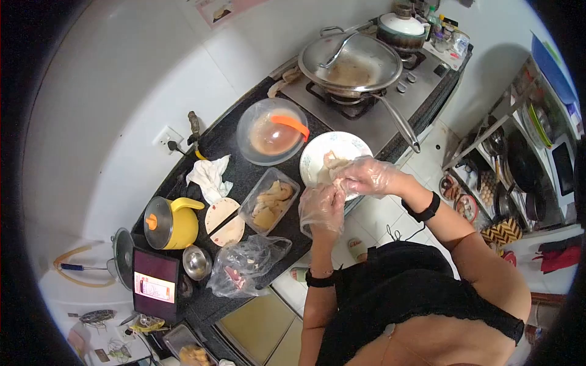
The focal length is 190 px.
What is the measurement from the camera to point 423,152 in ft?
4.312

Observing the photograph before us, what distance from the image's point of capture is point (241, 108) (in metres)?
0.625

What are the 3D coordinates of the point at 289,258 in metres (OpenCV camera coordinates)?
(-0.041, 0.215, 0.492)

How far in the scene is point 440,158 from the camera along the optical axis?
1256 mm

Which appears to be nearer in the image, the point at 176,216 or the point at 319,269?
the point at 319,269

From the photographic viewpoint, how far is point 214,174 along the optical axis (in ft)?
1.954

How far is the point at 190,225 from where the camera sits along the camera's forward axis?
1.739 ft

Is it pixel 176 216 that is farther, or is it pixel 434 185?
pixel 434 185

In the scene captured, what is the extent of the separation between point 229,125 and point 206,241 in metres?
0.420

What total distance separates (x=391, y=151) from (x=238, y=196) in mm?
507

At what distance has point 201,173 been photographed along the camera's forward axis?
0.594m

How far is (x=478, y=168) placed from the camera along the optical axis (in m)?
0.840

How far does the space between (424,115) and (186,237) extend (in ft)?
3.057

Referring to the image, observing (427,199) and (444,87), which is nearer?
(427,199)

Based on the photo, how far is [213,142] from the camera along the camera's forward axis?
640 mm

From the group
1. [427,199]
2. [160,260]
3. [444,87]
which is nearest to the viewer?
[427,199]

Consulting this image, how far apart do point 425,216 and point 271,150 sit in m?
0.483

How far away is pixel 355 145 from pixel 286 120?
0.217 meters

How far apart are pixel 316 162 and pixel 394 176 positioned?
266 mm

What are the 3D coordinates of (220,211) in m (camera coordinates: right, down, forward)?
(-0.270, 0.097, 0.557)

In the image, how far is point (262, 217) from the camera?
507 millimetres

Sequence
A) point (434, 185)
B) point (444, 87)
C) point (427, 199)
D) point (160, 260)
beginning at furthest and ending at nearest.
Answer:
point (434, 185)
point (444, 87)
point (160, 260)
point (427, 199)

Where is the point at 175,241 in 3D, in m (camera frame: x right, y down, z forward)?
(-0.394, 0.182, 0.451)
